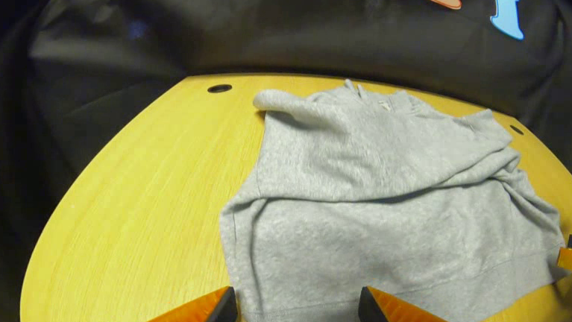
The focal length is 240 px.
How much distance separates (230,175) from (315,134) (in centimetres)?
10.9

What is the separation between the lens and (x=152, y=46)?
1.547ft

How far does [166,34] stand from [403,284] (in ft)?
2.238

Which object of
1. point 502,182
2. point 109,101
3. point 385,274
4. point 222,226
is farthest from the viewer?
point 109,101

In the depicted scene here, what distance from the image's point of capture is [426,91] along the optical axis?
22.26 inches

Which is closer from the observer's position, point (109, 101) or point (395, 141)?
point (395, 141)

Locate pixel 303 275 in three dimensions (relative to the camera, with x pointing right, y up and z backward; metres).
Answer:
(0.012, -0.094, -0.155)

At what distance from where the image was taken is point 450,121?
346 millimetres

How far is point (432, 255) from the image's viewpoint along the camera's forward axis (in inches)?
6.23

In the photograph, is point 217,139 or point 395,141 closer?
point 395,141

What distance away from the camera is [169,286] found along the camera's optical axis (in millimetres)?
146

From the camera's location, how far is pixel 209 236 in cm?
18.9

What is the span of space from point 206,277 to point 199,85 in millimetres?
492

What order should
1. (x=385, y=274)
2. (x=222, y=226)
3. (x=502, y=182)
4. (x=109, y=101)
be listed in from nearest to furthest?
(x=385, y=274) → (x=222, y=226) → (x=502, y=182) → (x=109, y=101)

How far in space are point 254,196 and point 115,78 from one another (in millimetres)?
573

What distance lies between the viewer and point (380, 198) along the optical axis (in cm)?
21.1

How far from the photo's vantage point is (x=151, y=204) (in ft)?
0.710

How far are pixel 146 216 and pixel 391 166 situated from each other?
0.250 meters

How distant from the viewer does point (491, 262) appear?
0.464 ft

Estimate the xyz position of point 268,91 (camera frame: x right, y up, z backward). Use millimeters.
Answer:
(-25, 108, -313)

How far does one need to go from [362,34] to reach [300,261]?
55.4cm

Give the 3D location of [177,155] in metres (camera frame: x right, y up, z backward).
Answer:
(-0.139, 0.012, -0.285)

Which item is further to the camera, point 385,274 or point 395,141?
point 395,141
